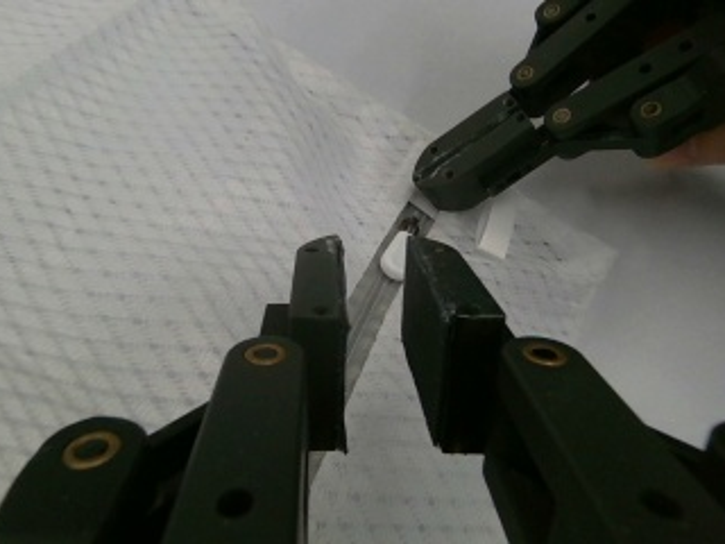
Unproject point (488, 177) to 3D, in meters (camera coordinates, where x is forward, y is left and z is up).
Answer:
(0.160, -0.040, 0.030)

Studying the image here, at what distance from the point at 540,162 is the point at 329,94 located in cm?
8.0

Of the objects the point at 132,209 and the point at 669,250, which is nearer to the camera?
the point at 132,209

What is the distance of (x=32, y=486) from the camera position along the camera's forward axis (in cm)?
5.0

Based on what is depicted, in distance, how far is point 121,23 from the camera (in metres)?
0.17

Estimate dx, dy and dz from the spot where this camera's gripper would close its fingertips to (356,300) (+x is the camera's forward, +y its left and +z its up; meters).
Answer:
(0.037, 0.003, -0.002)

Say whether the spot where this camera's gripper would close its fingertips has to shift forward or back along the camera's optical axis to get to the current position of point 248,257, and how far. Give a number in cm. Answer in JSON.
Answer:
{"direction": "forward", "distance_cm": 3.4}

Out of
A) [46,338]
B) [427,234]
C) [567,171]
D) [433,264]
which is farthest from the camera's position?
[567,171]

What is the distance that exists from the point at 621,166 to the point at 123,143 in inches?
7.99

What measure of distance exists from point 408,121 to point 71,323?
0.14 m

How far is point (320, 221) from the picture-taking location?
6.28 inches

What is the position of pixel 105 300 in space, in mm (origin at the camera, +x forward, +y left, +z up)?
(127, 70, -8)

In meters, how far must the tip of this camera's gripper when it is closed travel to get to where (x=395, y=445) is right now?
0.05

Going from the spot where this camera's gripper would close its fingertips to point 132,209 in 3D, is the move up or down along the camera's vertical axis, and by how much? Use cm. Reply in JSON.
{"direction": "up", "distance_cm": 2.5}

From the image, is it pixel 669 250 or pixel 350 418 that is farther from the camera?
pixel 669 250

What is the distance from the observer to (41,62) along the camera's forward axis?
15.0 cm

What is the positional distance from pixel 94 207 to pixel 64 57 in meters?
0.06

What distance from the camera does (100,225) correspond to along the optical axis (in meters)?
0.14

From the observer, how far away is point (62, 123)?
0.471ft

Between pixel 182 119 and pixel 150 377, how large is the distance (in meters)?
0.09

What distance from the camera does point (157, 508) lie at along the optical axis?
59 mm

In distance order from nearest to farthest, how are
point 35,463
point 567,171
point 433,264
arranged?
point 35,463, point 433,264, point 567,171

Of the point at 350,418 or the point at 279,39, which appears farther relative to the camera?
the point at 279,39

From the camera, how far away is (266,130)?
0.548 ft

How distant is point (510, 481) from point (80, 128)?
15.1 cm

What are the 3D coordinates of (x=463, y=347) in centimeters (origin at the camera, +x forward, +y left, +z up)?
(7.8, -1.5, -1.2)

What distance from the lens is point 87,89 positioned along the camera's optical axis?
15.1 cm
